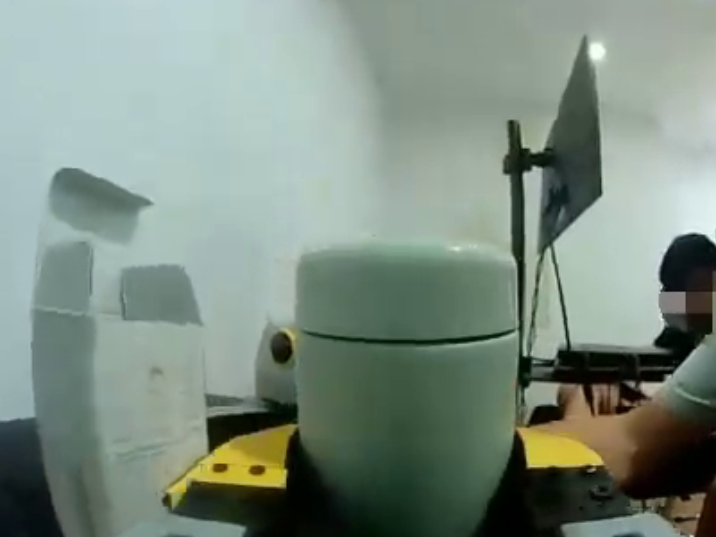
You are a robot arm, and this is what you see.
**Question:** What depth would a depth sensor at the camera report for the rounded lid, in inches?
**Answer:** 2.9 in

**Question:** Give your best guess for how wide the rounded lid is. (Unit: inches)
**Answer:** 0.7 in

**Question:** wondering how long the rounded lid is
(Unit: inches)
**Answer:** 1.9 in

